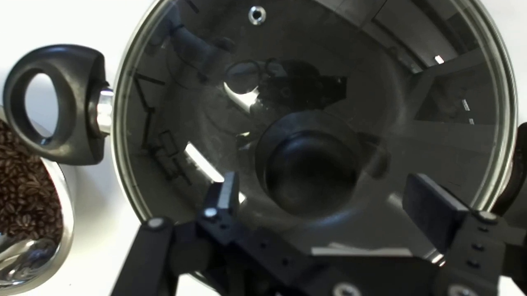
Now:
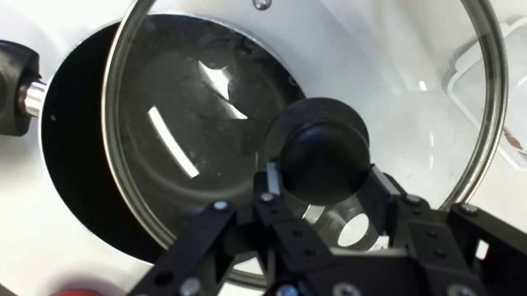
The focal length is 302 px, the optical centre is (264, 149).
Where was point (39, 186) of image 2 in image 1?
[122, 240]
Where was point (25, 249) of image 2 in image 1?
out of view
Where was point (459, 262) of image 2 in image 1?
on the gripper
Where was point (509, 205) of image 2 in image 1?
out of view
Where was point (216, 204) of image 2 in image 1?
on the gripper
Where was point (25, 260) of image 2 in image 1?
out of view
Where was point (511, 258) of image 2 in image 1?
on the gripper
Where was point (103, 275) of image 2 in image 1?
out of view
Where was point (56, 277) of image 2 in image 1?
out of view
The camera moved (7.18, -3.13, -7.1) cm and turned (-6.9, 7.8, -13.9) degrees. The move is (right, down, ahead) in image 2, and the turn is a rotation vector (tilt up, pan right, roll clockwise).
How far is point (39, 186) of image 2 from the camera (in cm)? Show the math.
Match in image 1: (122, 240)
Lens distortion: small
With the camera's turn undone = (122, 240) rotated by (6.9, -7.8, 13.9) degrees = (57, 164)
Shift in y = 164 - 186 = -22 px
Pixels from centre = 164 - 149 = 15 px
Depth = (focal length * move down - pixels from centre * move ahead) / shift = (302 * (-3.13) - 15 * (-7.1)) / (-22) = (-945.26 - (-106.5)) / (-22) = -838.76 / (-22) = 38.1 cm
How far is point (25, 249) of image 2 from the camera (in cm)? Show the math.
Match in image 1: out of view, so can't triangulate
Depth by eye ≈ 42.5 cm
